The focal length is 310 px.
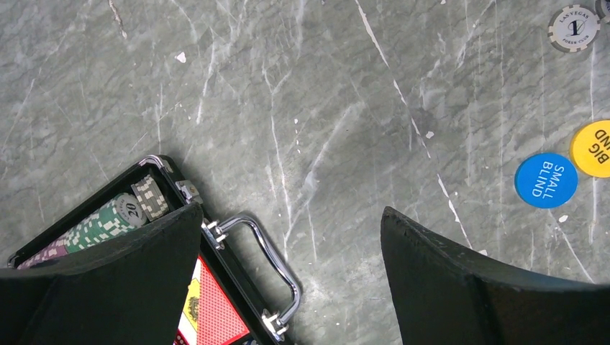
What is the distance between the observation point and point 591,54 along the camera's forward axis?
27.0 cm

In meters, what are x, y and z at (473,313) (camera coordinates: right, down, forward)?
(0.037, 0.030, 0.067)

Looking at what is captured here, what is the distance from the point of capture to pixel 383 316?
308mm

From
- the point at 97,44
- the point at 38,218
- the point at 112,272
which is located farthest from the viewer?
the point at 38,218

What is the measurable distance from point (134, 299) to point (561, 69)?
14.10 inches

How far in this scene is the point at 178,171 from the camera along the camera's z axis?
1.025 feet

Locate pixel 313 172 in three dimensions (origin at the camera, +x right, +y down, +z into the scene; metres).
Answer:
(0.010, -0.002, 0.308)

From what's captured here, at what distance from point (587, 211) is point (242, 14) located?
0.372 meters

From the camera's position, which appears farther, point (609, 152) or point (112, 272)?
point (609, 152)

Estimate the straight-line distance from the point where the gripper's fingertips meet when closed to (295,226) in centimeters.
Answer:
16.8

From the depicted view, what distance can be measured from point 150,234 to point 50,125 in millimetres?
342

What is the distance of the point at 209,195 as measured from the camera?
32.3cm

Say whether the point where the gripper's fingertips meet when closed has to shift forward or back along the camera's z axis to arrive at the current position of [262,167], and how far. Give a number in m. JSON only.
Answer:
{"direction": "forward", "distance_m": 0.165}

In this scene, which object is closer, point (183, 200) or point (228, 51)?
point (183, 200)

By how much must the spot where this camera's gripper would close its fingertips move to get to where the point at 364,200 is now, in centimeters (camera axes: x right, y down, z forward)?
(6.5, 0.8, 15.4)

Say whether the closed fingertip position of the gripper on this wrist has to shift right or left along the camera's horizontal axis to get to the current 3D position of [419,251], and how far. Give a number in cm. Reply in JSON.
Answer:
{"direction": "right", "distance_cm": 4.2}

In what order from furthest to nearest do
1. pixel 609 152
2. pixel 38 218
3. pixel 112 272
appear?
pixel 38 218 > pixel 609 152 > pixel 112 272

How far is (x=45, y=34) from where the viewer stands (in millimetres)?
335

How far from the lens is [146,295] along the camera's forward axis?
95mm

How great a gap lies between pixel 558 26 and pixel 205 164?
1.152ft

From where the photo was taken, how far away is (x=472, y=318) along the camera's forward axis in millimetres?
68

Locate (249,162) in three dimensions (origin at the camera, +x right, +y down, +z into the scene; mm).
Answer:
(-56, -12, 315)

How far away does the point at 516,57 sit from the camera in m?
0.277

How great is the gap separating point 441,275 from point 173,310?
0.095 m

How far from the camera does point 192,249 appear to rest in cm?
13.4

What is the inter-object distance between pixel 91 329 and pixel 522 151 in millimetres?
331
